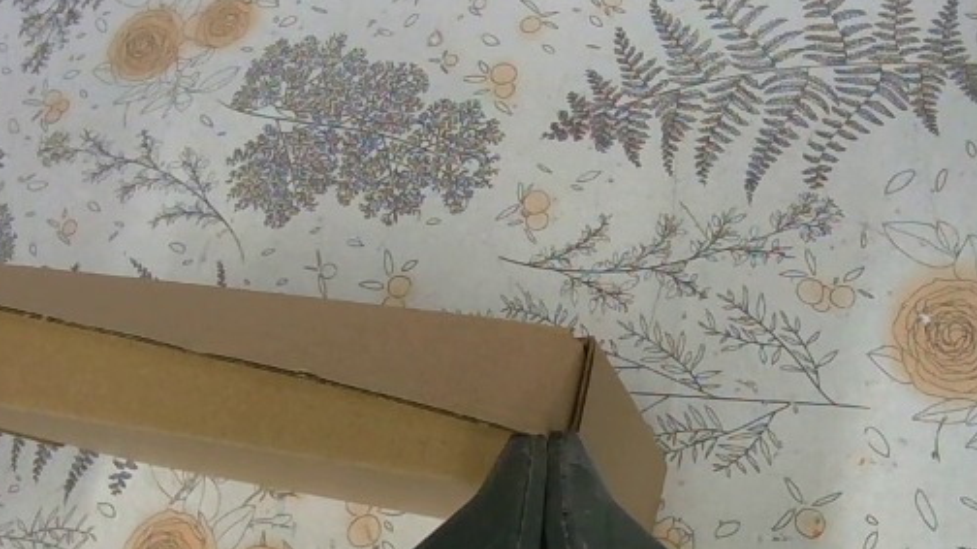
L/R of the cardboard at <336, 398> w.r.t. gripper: left
